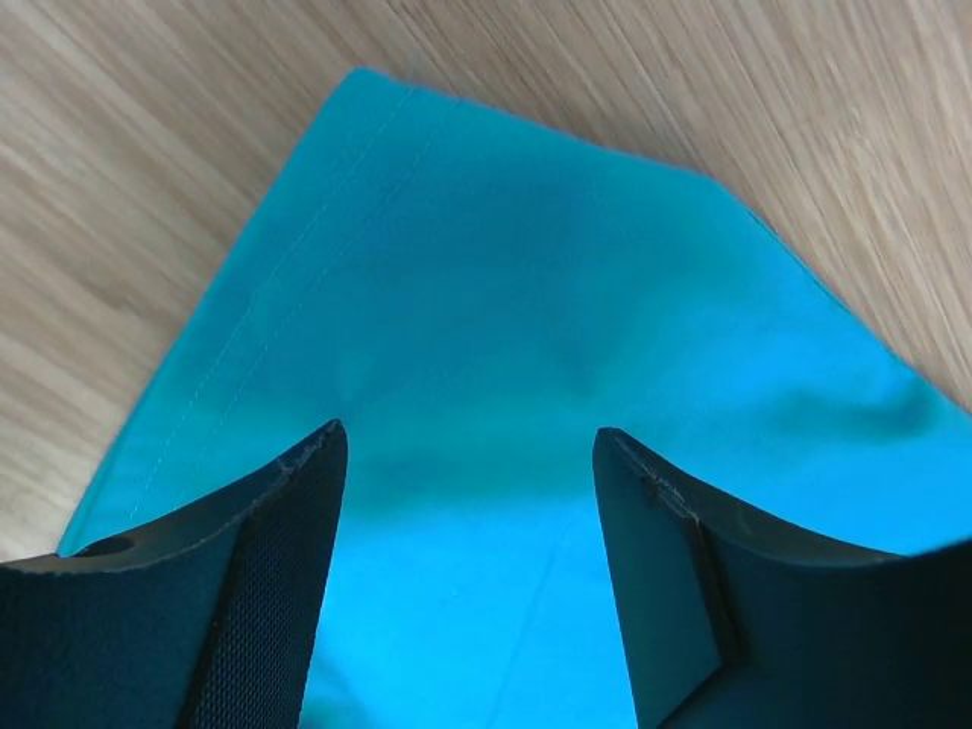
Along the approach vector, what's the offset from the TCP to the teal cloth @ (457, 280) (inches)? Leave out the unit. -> 1.0
